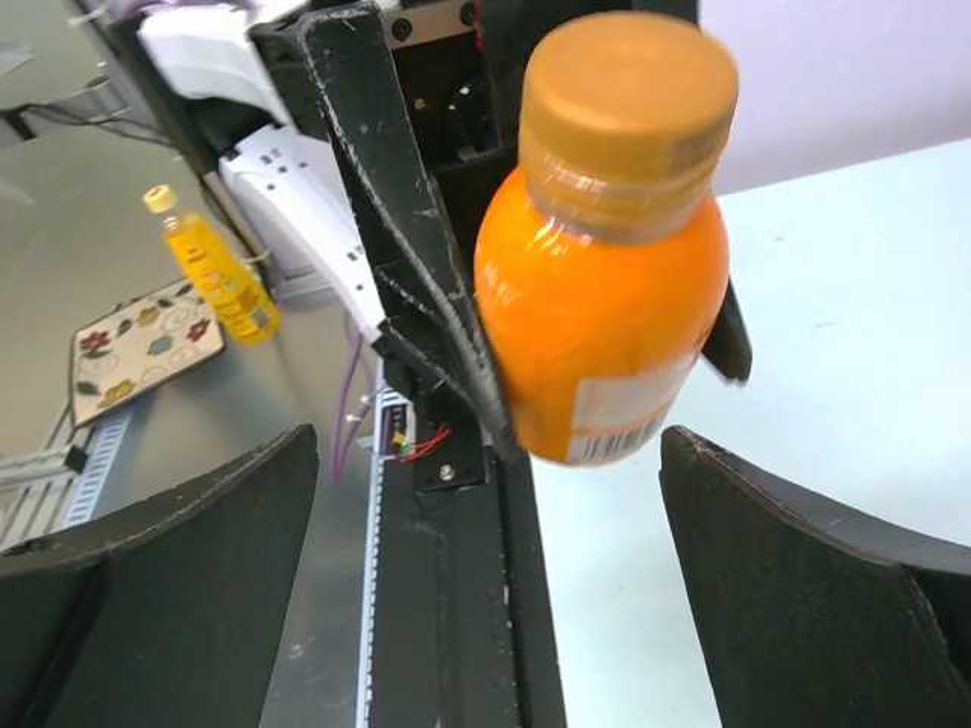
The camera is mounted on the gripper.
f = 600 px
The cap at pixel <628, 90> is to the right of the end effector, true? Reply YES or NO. YES
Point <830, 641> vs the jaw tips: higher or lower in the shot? lower
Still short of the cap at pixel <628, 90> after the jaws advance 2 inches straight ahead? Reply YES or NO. NO
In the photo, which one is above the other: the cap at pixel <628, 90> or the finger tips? the cap at pixel <628, 90>
